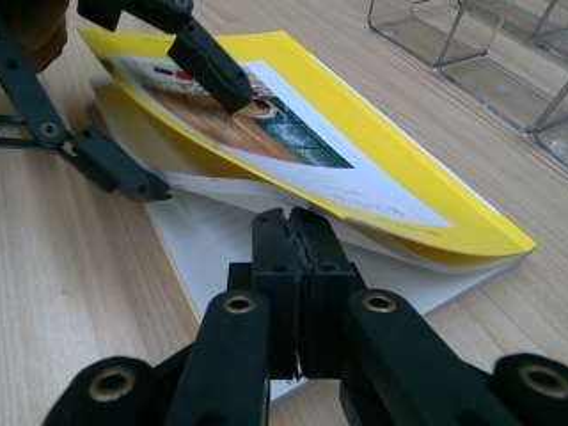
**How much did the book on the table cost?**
I can't tell the book's price from this photo.

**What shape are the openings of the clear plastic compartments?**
Roughly rectangular

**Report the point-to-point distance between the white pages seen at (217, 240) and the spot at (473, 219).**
12.1 cm

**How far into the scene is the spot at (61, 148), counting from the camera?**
13.5 cm

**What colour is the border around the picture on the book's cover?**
Yellow

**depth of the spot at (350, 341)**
7.1 cm

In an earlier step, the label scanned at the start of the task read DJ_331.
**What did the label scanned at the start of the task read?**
The label read DJ_331.

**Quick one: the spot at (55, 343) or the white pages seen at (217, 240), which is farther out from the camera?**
the white pages seen at (217, 240)

